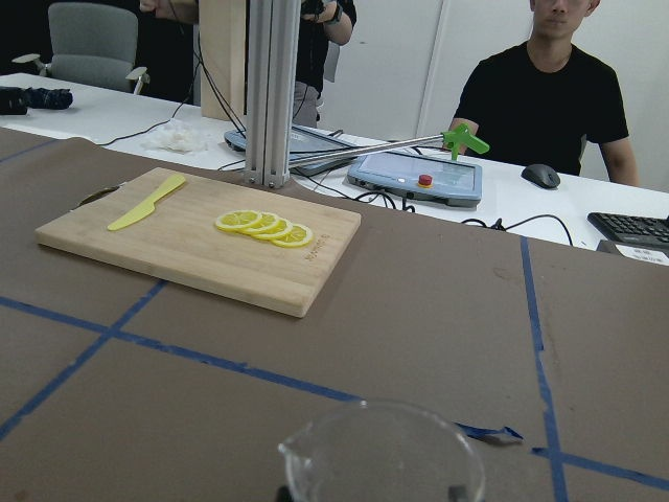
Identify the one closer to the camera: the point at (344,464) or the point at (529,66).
The point at (344,464), I think.
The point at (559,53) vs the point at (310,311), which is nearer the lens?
The closer one is the point at (310,311).
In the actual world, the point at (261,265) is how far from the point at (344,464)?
About 321 mm, straight-line.
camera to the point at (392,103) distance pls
Its depth is about 2547 mm.
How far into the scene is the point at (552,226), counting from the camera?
Its depth is about 1008 mm.
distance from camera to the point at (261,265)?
Roughly 538 mm.
